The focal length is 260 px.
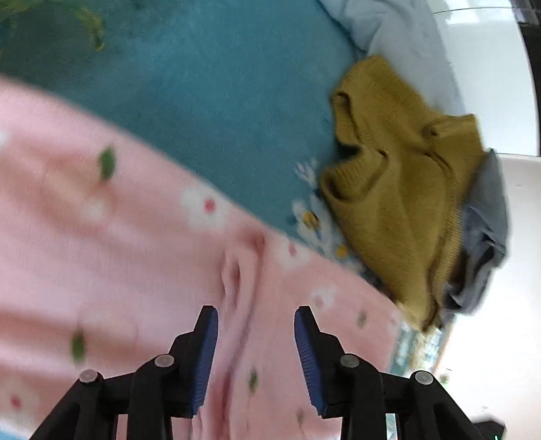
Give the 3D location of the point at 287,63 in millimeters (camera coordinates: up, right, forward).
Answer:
(160, 20, 226)

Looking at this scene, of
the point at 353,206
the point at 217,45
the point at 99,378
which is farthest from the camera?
the point at 353,206

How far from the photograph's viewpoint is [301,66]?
0.779 feet

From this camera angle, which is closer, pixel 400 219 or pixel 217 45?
pixel 217 45

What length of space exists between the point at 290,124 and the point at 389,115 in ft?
0.503

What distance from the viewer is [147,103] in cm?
15.1

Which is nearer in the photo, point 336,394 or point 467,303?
point 336,394

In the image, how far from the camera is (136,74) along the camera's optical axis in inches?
5.63

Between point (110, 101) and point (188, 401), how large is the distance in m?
0.175

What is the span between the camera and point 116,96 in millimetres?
136

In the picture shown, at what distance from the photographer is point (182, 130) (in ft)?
0.556

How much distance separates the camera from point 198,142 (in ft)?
0.586

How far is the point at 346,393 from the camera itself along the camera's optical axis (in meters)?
0.063

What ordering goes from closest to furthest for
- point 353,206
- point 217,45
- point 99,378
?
1. point 99,378
2. point 217,45
3. point 353,206

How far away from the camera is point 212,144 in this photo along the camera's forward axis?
0.611 feet

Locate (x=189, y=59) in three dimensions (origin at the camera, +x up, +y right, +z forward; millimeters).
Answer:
(130, -61, 167)

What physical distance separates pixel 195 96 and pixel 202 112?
0.046ft

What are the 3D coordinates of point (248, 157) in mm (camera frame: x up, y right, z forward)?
(52, -18, 206)

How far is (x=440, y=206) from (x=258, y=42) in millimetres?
293

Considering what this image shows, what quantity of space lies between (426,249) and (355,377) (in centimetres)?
28.8

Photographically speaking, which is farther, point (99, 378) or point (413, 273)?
point (413, 273)

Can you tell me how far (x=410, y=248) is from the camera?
0.280 metres

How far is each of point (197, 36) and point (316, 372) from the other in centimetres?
24.0
